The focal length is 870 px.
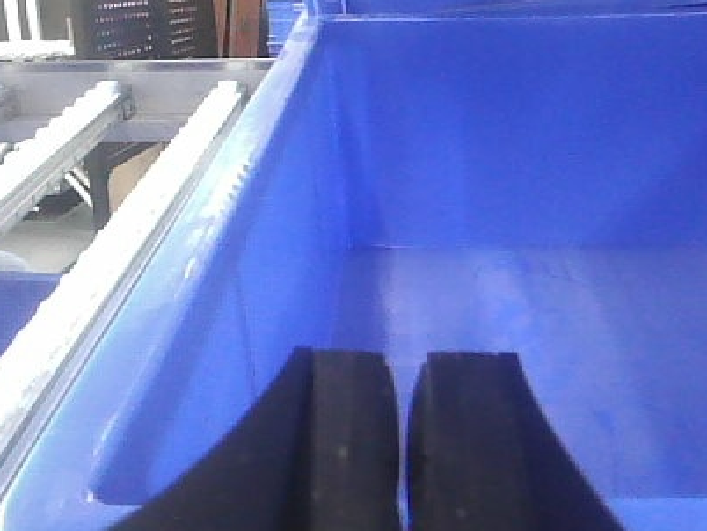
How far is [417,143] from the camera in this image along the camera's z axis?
1.940 ft

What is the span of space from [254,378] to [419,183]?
31.7 centimetres

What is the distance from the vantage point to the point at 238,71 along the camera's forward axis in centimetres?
109.8

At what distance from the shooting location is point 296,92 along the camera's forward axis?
434 millimetres

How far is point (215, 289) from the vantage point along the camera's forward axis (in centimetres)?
26.3

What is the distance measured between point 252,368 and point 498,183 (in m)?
0.333

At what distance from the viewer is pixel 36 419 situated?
20.39 inches

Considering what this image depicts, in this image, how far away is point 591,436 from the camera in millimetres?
444

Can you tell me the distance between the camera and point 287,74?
451 millimetres

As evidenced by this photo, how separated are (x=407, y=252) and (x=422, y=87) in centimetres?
11.8

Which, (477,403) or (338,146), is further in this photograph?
(338,146)

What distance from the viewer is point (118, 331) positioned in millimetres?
222

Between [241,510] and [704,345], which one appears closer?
[241,510]

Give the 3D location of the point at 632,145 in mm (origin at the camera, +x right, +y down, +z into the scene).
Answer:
(189, -82, 581)

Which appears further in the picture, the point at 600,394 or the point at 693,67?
the point at 693,67

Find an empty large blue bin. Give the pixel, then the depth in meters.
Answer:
[628,305], 0.544 meters

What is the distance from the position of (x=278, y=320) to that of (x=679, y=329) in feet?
0.902

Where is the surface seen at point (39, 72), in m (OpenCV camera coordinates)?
(-0.401, -0.247, 1.117)
